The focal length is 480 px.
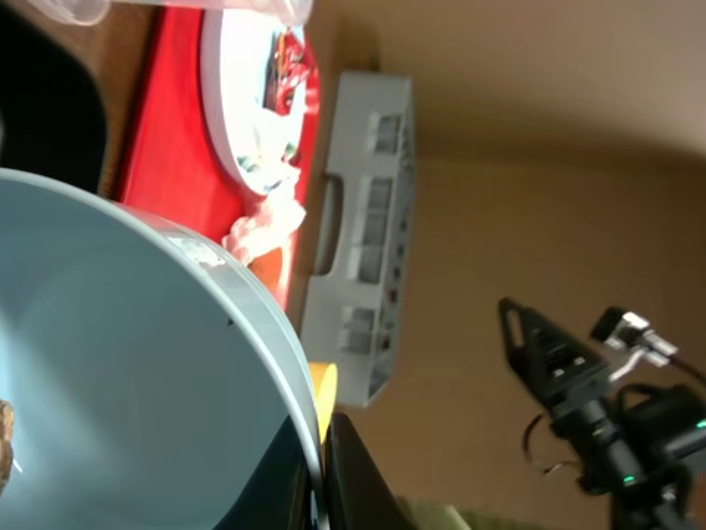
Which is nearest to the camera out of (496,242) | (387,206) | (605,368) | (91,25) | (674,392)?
(91,25)

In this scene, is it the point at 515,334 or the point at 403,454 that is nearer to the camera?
the point at 515,334

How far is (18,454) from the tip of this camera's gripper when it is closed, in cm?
9.5

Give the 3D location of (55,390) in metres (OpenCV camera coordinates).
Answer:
(-0.085, 0.036, 0.130)

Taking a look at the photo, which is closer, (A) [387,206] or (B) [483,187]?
(A) [387,206]

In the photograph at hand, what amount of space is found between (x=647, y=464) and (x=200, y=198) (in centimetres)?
47.5

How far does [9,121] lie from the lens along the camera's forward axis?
0.171m

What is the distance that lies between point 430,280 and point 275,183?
2.419 feet

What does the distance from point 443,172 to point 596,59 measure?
0.418m

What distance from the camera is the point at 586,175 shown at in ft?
3.379

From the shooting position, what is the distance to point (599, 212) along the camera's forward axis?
1.015m

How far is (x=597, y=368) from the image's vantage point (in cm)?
44.4

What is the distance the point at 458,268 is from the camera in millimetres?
1066

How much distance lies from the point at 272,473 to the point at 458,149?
1.047 meters

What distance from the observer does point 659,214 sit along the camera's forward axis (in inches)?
38.97

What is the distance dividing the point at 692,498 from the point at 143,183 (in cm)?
53.9

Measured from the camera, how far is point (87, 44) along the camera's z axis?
0.215 m

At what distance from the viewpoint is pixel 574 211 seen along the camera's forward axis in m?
1.026

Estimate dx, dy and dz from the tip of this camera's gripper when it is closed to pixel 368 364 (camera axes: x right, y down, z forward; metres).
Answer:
(0.027, 0.097, 0.538)

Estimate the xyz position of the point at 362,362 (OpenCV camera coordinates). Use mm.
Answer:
(12, 129, 634)

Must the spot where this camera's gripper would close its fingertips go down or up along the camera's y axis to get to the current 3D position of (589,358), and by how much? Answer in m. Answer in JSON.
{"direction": "down", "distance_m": 0.050}

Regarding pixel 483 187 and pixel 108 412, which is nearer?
pixel 108 412

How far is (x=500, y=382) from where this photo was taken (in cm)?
102.0

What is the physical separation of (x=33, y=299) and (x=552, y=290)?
3.373 ft

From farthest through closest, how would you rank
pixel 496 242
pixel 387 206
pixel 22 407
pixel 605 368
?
1. pixel 496 242
2. pixel 387 206
3. pixel 605 368
4. pixel 22 407

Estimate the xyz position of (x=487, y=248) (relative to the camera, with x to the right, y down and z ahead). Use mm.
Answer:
(290, -37, 1057)

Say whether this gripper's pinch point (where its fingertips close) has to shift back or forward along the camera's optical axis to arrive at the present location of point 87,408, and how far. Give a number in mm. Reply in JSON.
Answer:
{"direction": "forward", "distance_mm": 38}
